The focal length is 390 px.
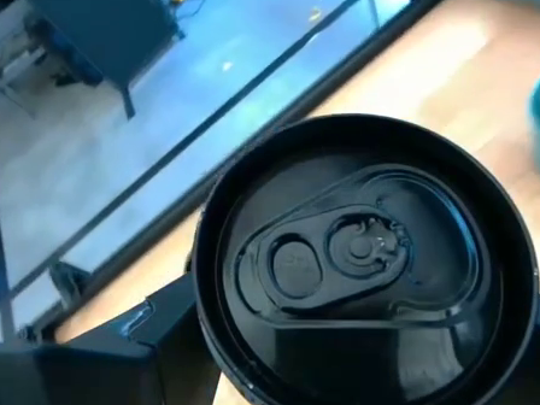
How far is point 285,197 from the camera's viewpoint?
0.082 meters

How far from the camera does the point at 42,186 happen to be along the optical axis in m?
2.311

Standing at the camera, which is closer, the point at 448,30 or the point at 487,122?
the point at 487,122

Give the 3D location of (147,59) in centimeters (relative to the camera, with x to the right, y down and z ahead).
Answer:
(-78.5, -91.9, 253.8)

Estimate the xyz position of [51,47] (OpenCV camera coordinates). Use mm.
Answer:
(-1353, -960, 2458)

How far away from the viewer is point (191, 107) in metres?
2.102

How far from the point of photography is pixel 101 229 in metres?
1.898

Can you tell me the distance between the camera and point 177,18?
2691 millimetres

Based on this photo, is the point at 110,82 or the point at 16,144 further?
the point at 16,144

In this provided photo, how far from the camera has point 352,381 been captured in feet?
0.212

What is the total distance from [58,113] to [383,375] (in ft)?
10.015

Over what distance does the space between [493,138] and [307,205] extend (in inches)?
15.35

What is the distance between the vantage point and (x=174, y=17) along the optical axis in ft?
8.664

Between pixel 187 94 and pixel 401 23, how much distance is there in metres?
1.829

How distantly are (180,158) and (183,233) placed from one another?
1.485 meters

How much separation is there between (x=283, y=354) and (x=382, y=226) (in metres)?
0.029

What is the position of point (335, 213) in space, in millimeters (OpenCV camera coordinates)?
(13, 2, 75)

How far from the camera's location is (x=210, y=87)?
6.979 feet

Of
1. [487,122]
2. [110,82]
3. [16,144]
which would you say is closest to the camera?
[487,122]

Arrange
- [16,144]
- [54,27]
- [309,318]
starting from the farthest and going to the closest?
[16,144] > [54,27] > [309,318]

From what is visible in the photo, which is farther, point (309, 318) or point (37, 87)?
point (37, 87)

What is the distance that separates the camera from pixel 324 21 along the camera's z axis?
202.0 centimetres

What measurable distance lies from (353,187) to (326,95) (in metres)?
0.451
